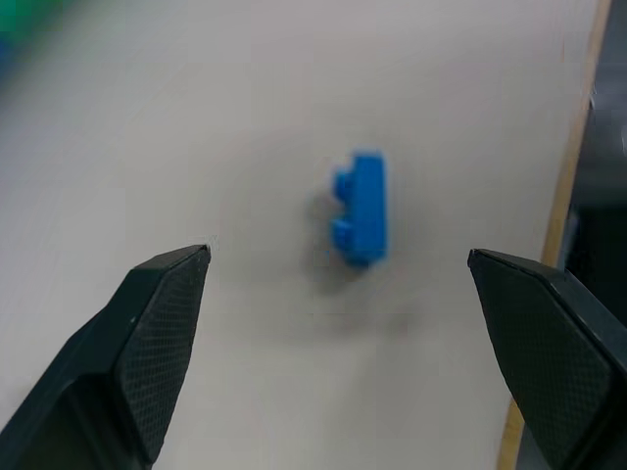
- the camera and the blue block at (x=361, y=208) less than 7.1 cm apart?
- no
- Is it more than 20 cm from the camera to pixel (x=377, y=262)?
- no
- So how far away from us is pixel (x=324, y=182) in this picture?
- 13 cm
- distance from camera to pixel (x=561, y=338)?
- 6 cm
- What is the distance between the camera and pixel (x=360, y=366)?
- 12 cm
- Depth to pixel (x=534, y=338), please.
- 7 cm
- the camera and pixel (x=528, y=268) more than 15 cm apart?
- no
- distance from camera to pixel (x=401, y=349)?
- 12 cm
